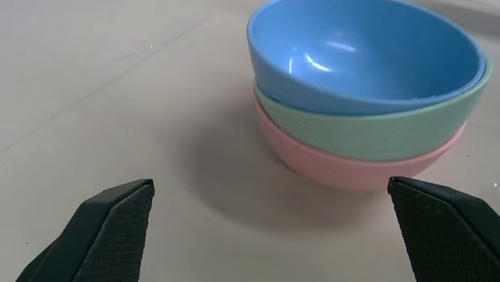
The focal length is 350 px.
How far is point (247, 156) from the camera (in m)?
0.259
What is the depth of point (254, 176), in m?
0.246
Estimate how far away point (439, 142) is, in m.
0.185
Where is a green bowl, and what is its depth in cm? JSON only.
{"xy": [373, 127], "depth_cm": 16.7}
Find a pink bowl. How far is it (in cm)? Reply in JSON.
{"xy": [346, 167], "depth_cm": 18.7}
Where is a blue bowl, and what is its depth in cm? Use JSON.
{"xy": [355, 48], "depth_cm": 26.1}
